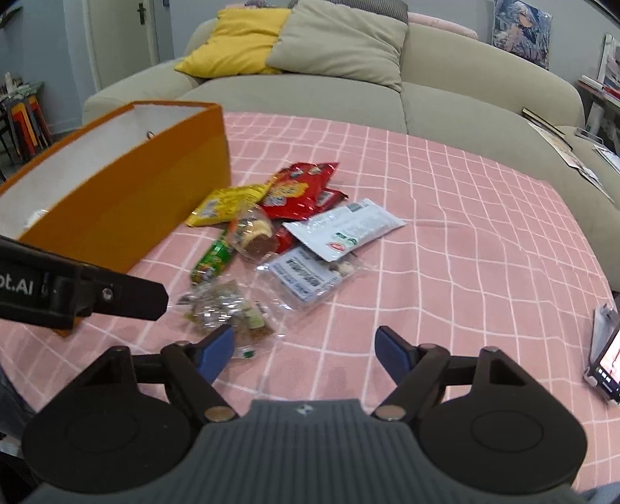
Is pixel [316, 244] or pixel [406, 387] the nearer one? Looks like pixel [406, 387].
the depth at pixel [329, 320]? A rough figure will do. 24 centimetres from the camera.
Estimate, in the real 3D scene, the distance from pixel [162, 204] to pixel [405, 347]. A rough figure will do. It's about 28 centimetres.
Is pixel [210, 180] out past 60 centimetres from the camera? Nope
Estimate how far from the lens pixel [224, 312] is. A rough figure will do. That's 21 centimetres.
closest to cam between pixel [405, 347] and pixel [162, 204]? Closer: pixel [405, 347]
